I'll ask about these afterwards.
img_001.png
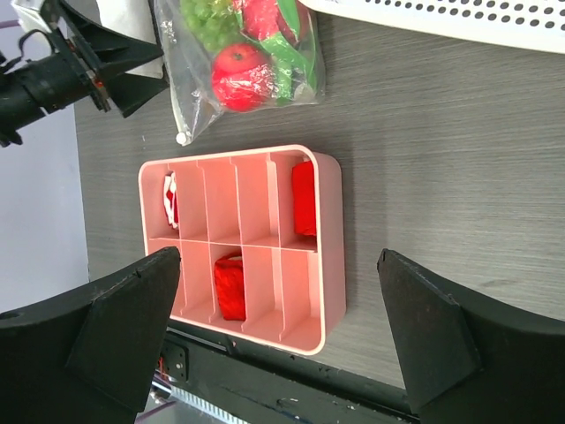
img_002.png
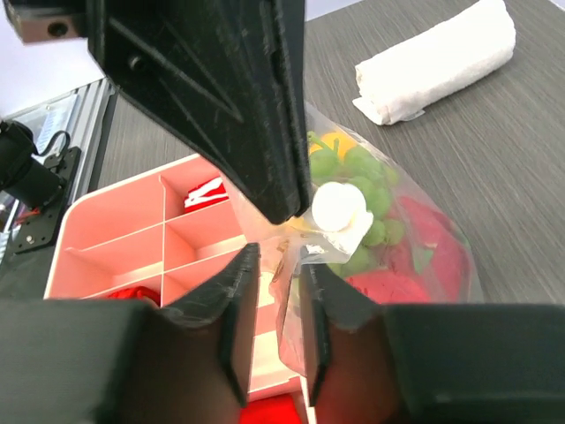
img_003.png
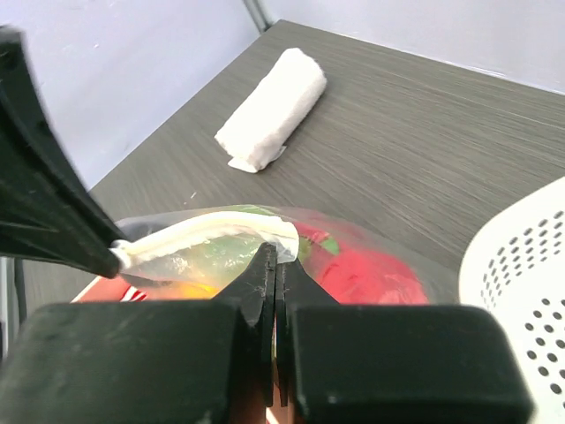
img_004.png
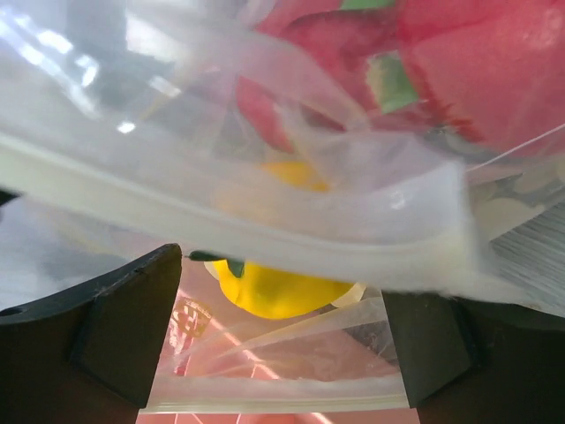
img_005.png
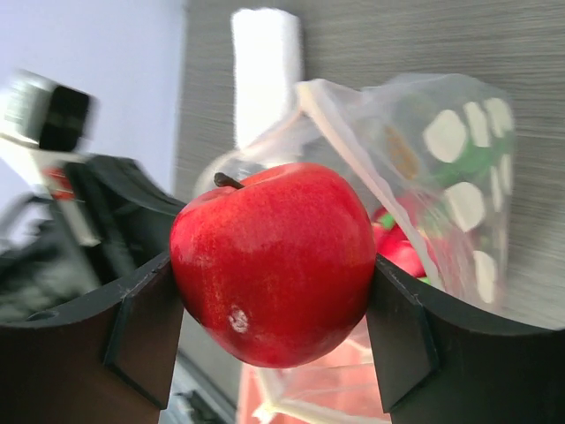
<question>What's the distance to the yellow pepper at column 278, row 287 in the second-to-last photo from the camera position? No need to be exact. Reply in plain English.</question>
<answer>In camera coordinates, the yellow pepper at column 278, row 287 in the second-to-last photo has a depth of 158 mm.</answer>
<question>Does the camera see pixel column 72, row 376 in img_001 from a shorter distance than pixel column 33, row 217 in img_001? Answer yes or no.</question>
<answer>yes</answer>
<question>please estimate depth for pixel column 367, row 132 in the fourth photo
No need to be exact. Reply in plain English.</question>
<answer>From where the picture was taken, pixel column 367, row 132 in the fourth photo is about 210 mm away.</answer>
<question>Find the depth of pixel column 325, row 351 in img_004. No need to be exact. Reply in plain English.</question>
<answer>The distance from the camera to pixel column 325, row 351 in img_004 is 228 mm.</answer>
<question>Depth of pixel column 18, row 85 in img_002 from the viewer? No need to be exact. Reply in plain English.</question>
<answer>Pixel column 18, row 85 in img_002 is at a depth of 713 mm.</answer>
